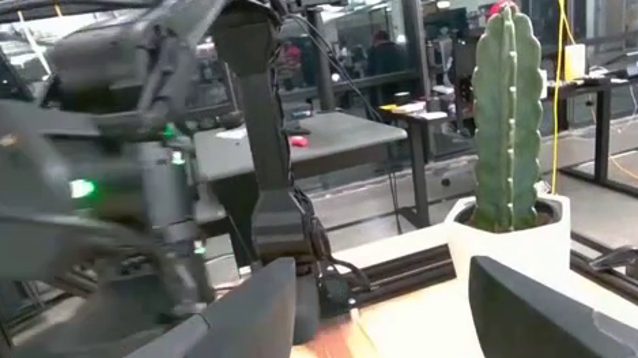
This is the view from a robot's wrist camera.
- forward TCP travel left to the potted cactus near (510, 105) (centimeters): 36
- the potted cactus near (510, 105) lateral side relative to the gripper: right
